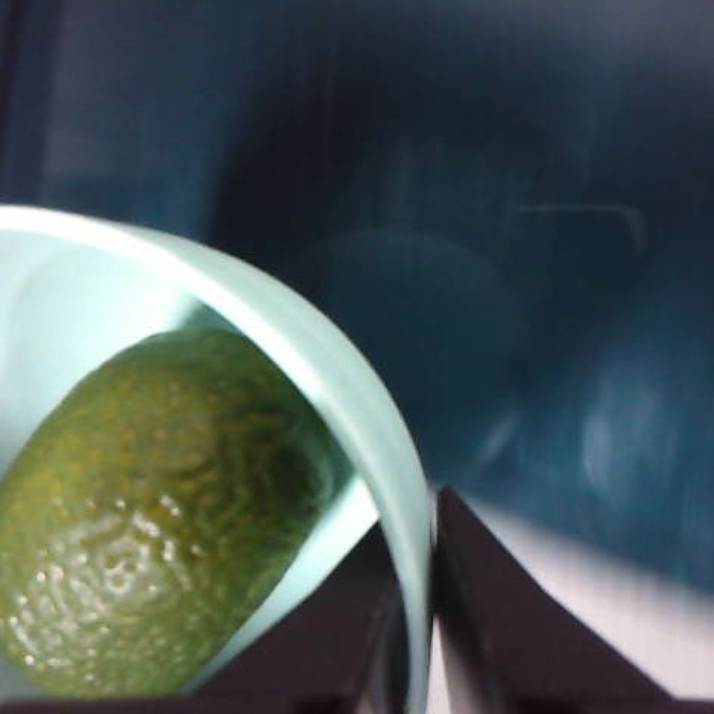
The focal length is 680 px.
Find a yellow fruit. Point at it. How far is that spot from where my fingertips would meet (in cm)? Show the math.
Where the fingertips would meet: pixel (429, 511), depth: about 12.3 cm
Yellow fruit: pixel (163, 497), depth: about 11.0 cm
Ahead = object depth - fingertip depth = 11.0 - 12.3 = -1.3 cm
Right of the fingertips: about -4.3 cm
Down from the fingertips: about -0.6 cm
Distance = sqrt(ahead^2 + right^2 + down^2) = sqrt((-1.3)^2 + (-4.3)^2 + (-0.6)^2) = 4.5 cm
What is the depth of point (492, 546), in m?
0.098
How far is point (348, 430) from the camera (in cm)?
8.5
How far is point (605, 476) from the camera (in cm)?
18.8
